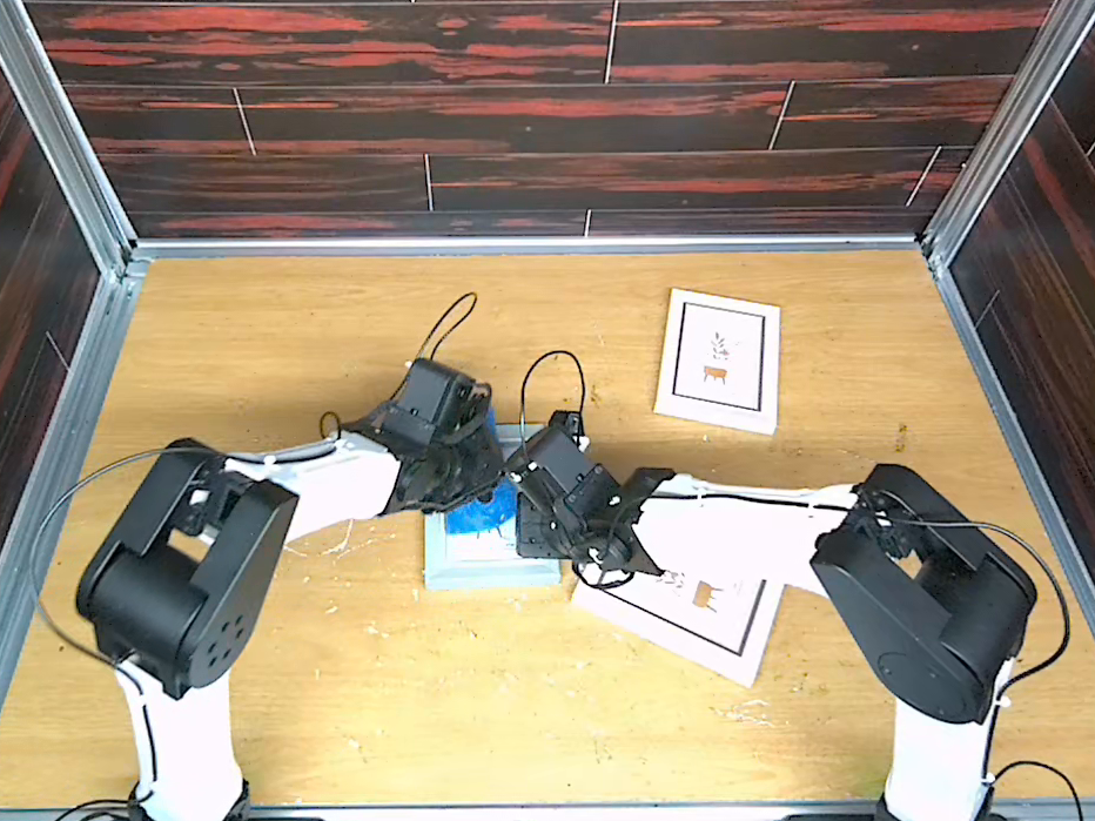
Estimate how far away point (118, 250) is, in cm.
124.2
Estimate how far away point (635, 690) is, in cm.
85.5
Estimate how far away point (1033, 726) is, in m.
0.832
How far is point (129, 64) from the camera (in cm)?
101.8
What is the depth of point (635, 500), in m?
0.688
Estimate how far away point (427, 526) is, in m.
0.938
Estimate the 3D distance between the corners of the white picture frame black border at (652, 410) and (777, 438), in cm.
14.9
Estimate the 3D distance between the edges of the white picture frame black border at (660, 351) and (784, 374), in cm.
15.4
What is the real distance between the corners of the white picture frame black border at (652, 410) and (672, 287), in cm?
19.4
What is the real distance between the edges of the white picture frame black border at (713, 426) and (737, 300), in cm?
18.3
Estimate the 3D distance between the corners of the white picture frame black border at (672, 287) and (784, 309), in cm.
14.5
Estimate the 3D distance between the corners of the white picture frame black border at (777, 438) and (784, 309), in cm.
19.1
